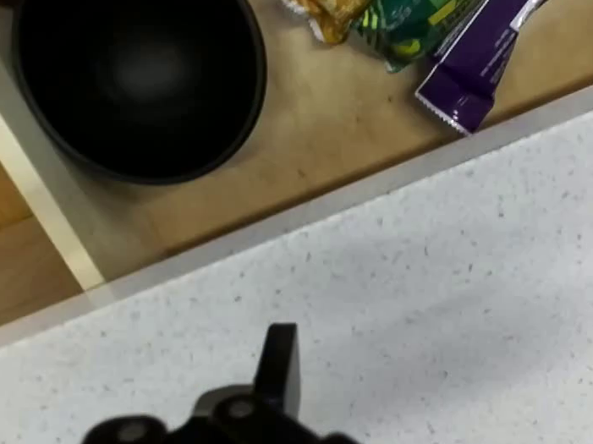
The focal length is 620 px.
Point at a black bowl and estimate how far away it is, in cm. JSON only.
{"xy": [138, 48], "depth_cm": 34.1}
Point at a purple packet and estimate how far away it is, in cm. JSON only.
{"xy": [458, 86], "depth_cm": 34.6}
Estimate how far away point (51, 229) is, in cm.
30.4
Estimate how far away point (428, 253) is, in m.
0.24
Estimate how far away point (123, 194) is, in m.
0.38
